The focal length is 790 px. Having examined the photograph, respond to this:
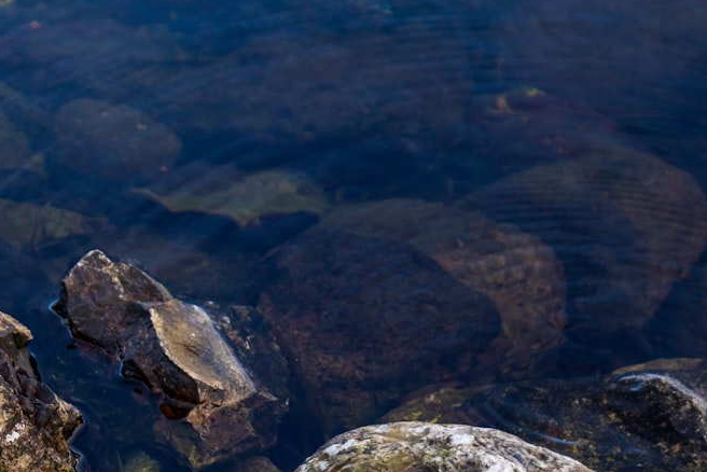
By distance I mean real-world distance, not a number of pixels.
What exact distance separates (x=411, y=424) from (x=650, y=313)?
2.98m

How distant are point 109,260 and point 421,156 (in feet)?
10.5

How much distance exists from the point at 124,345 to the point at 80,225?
1826 millimetres

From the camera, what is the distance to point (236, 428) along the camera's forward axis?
15.6 ft

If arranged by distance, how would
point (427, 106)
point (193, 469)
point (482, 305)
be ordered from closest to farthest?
point (193, 469) < point (482, 305) < point (427, 106)

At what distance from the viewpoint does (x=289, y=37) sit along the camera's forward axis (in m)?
8.62

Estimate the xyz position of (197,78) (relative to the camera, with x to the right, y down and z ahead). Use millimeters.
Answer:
(-1585, -1599, 8072)

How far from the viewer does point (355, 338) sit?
5440 millimetres

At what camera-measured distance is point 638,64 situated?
824 centimetres

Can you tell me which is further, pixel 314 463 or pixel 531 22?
pixel 531 22

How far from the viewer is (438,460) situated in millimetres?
2927

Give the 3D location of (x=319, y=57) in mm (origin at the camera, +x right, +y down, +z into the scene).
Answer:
(-359, -1839, 8324)

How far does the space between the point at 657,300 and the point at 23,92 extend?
20.2 ft

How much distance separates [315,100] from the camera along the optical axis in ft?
25.5

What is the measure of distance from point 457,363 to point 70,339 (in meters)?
2.56

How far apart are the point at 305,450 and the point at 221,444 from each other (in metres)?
0.54

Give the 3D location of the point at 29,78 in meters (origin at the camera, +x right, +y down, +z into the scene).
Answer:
(-3.32, -1.62, 8.05)

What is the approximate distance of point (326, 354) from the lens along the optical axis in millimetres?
5367

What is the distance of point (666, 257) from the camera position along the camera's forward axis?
607cm

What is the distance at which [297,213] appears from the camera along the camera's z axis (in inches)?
261

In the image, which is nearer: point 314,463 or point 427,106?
point 314,463

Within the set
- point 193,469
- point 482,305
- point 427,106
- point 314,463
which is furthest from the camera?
point 427,106

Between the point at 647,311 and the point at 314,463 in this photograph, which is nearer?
the point at 314,463
